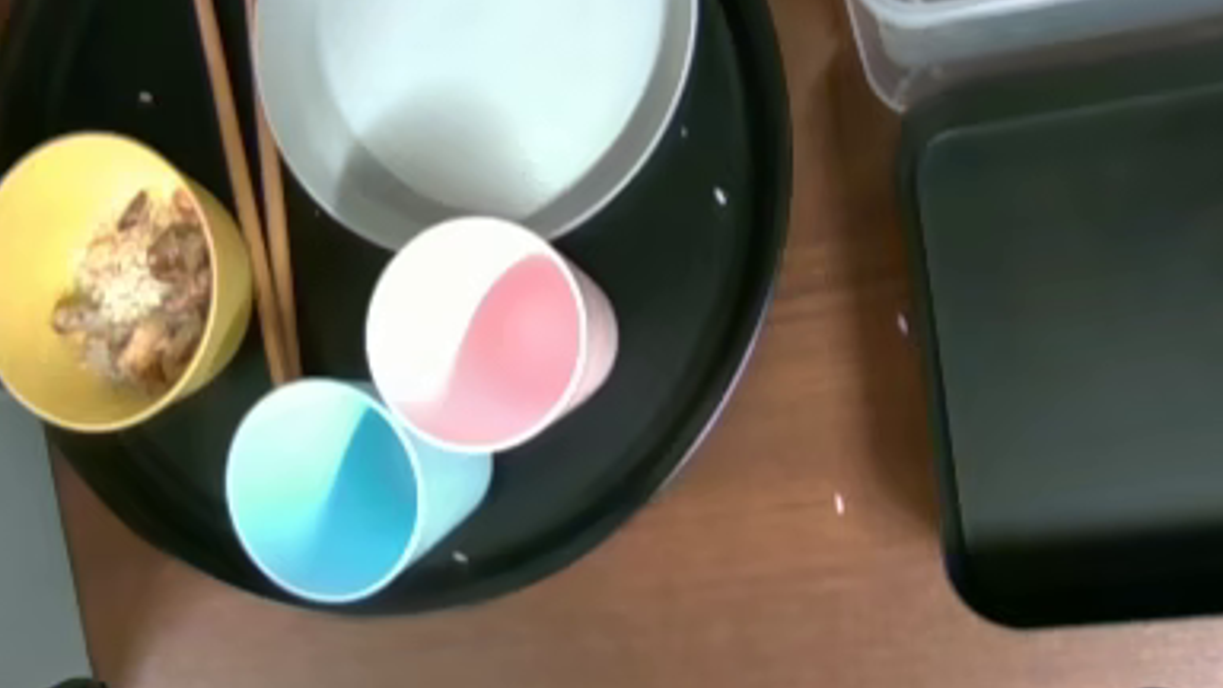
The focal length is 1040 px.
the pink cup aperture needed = 78 mm
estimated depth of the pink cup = 372 mm
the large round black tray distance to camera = 470 mm
